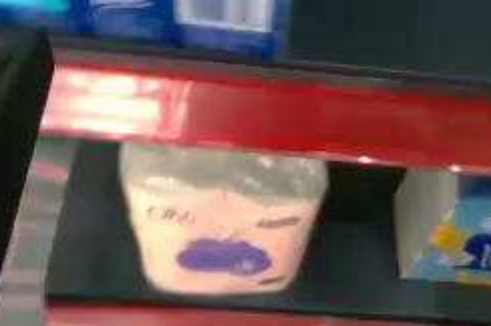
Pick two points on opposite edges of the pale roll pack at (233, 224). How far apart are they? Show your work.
Actual size: about 16.0 cm
Edges: (129, 215), (310, 231)
Size in the image = sqrt((310 - 129)^2 + (231 - 215)^2) = 182 px
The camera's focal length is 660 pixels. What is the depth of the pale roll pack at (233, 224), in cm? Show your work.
Distance from the camera = focal length * actual size / size in the image = 660 * 16.0 / 182 = 58.0 cm
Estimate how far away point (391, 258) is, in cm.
73.6
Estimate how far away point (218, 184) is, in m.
0.529
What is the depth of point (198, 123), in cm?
32.9
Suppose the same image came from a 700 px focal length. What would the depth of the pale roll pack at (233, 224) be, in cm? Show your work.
Distance from the camera = focal length * actual size / size in the image = 700 * 16.0 / 182 = 61.5 cm
